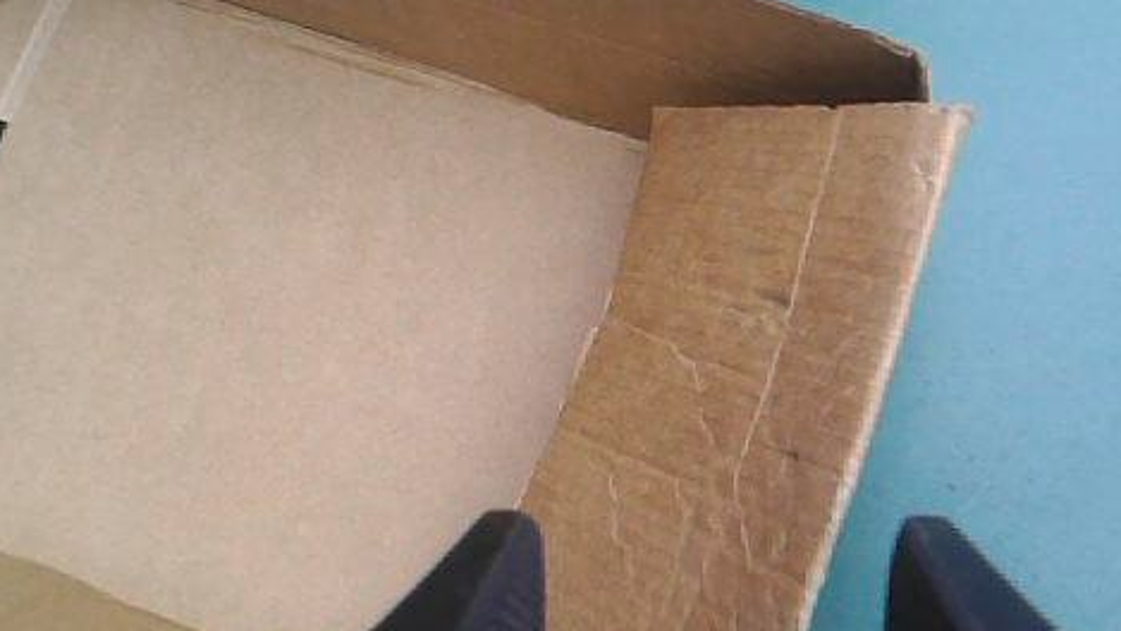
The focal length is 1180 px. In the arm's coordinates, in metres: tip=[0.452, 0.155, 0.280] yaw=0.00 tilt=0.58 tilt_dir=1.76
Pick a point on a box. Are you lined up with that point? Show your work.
Box: at (381, 211)
Going straight down, the gripper lands at: (767, 571)
Offset right in the image ≈ -0.119 m
Offset up in the image ≈ 0.096 m
Image right, in the arm's axes = (cos(yaw), sin(yaw)) = (cos(0.00), sin(0.00)) = (1.000, 0.000)
Image up, in the arm's axes = (-sin(yaw), cos(yaw)) = (0.000, 1.000)
Move = offset right · image right + offset up · image up = -0.119 · (1.000, 0.000) + 0.096 · (0.000, 1.000) = (-0.119, 0.096) m
Target = tip + move = (0.452, 0.155) + (-0.119, 0.096) = (0.333, 0.251) m
Distance to move = √((-0.119)² + 0.096²) = 0.153 m
Lined up (within 0.02 m)? 0.153 ≥ 0.02, so no
